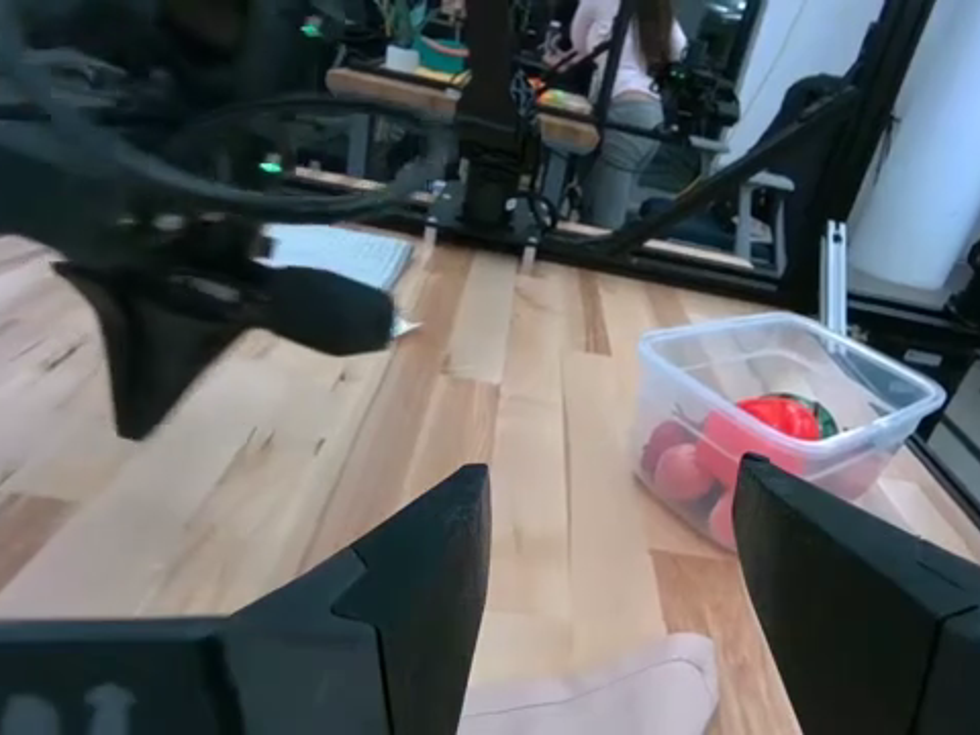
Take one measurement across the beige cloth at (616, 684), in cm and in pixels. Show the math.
Actual span ≈ 9.5 cm
Edges: (493, 684), (717, 684)
Span in the image = 717 − 493 = 224 px
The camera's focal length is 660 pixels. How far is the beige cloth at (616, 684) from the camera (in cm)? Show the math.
Distance = focal length × actual span / span in the image = 660 × 9.5 / 224 = 28.0 cm
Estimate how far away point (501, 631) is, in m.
0.279
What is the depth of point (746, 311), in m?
0.729
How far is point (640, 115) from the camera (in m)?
2.127
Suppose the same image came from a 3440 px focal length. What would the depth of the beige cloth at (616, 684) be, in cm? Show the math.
Distance = focal length × actual span / span in the image = 3440 × 9.5 / 224 = 145.9 cm
